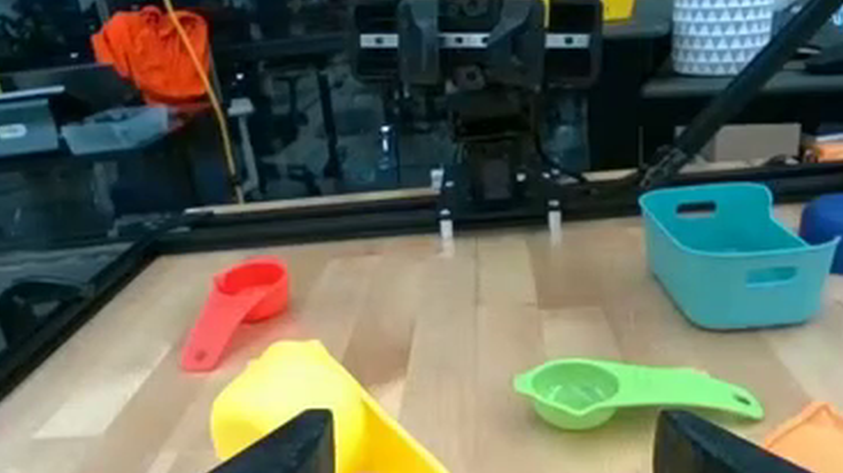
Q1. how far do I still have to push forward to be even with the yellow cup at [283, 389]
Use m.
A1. About 0.216 metres

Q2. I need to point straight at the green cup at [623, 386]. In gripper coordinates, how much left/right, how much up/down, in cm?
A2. Right 10.1 centimetres, then down 12.7 centimetres

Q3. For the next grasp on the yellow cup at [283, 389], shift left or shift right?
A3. Left

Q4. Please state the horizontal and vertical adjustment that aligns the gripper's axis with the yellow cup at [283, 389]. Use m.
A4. Left 0.075 metres, then down 0.098 metres

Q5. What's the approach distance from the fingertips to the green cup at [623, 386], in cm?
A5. About 27.9 centimetres

